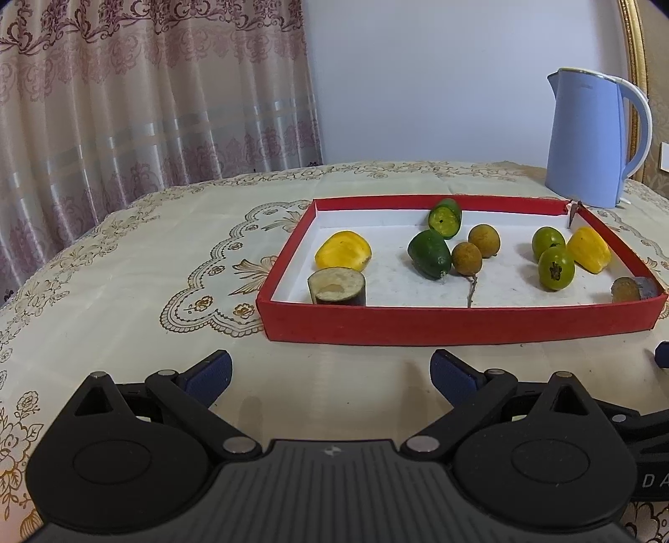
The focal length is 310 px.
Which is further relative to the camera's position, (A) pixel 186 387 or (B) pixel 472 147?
(B) pixel 472 147

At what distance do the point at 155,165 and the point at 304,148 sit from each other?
709mm

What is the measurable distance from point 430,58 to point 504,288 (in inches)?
43.96

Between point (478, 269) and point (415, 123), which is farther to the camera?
point (415, 123)

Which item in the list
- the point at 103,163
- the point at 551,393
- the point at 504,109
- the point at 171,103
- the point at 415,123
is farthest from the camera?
the point at 415,123

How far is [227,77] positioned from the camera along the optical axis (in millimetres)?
855

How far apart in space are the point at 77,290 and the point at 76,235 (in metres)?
0.484

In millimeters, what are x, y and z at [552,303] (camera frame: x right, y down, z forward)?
(174, 20, 202)

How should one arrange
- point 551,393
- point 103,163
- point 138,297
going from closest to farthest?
point 551,393, point 138,297, point 103,163

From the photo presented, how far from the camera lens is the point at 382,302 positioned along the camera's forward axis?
22.6 cm

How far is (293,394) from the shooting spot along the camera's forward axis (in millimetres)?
167

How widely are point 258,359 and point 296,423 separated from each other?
0.184ft

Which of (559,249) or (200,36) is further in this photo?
(200,36)

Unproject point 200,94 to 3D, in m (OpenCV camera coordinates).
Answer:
(-0.414, -0.576, 0.800)

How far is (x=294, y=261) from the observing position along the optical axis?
26.5 centimetres

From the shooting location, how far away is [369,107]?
44.65 inches

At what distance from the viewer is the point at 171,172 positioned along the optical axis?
850 mm

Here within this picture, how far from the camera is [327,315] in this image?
0.180m

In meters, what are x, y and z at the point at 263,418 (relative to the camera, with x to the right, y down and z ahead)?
(-0.037, 0.075, 0.153)

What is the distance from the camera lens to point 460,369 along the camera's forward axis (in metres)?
0.111

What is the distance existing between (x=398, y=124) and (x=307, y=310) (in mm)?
1171

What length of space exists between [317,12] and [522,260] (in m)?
1.328

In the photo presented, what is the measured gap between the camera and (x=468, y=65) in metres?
0.885
